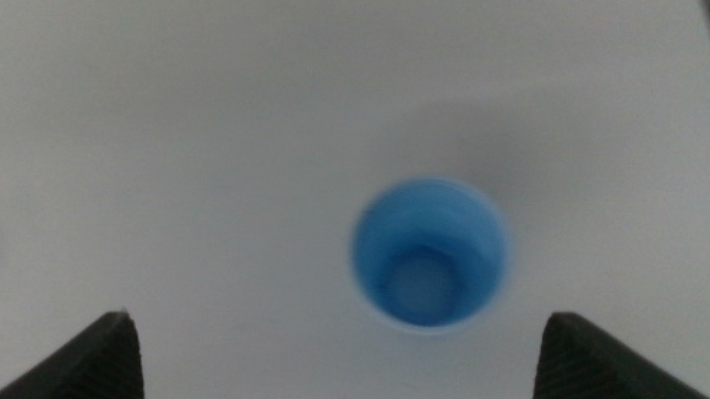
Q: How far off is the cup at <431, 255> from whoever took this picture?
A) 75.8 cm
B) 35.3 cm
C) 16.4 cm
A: B
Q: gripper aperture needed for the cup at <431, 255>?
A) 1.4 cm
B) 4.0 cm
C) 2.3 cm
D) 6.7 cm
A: D
